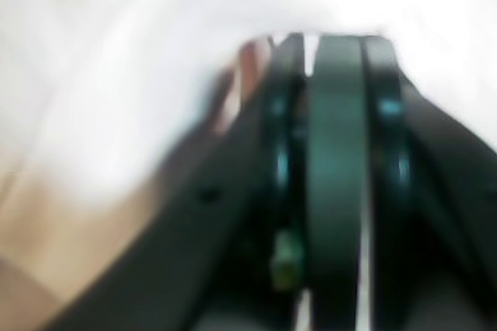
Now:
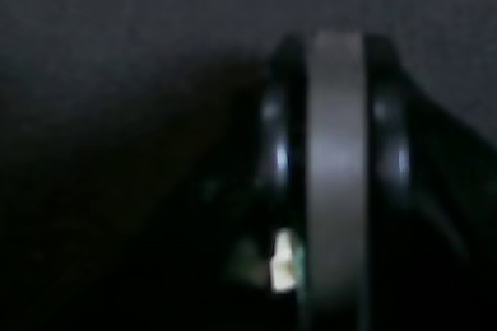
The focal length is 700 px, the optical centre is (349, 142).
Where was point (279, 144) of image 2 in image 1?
on the gripper
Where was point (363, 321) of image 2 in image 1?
on the gripper
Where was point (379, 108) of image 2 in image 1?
on the gripper
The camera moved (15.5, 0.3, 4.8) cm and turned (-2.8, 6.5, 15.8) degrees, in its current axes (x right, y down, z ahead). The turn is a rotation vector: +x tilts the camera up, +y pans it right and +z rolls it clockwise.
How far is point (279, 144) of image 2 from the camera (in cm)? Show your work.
Same point in image 1: it moves with the camera, so can't triangulate
Estimated depth ≈ 8.7 cm
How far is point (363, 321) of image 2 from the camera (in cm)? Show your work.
Same point in image 1: it moves with the camera, so can't triangulate
Estimated depth ≈ 9.2 cm
